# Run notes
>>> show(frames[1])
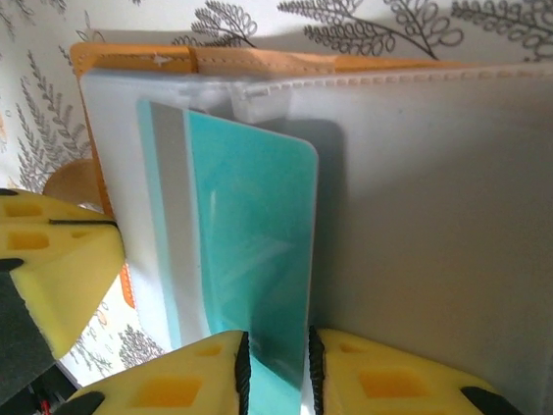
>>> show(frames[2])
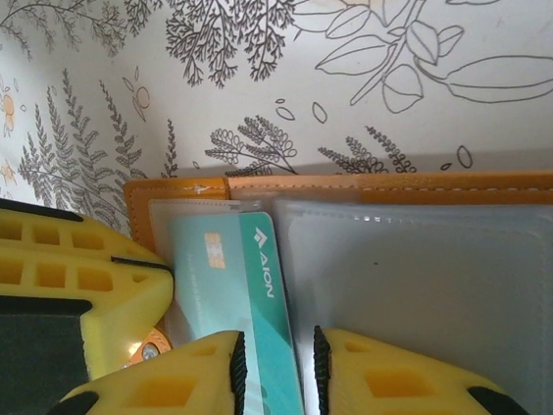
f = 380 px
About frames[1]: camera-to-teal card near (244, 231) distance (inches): 3.4
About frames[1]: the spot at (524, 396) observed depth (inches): 2.6
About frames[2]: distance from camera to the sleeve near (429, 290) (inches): 3.1
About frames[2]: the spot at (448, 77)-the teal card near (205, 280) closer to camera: spot at (448, 77)
